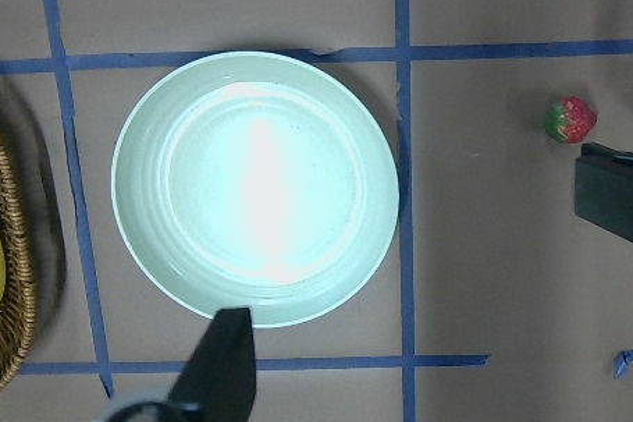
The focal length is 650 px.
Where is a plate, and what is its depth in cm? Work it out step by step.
Location: (255, 181)
Endpoints: (113, 159), (396, 217)
Apparent span = √((396 - 113)² + (217 - 159)²) = 289 px
True span ≈ 19.7 cm
Distance from the camera = focal length · true span / apparent span = 650 · 19.7 / 289 = 44.3 cm
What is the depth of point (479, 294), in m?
0.49
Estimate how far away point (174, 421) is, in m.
0.10
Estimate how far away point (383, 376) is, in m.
0.51
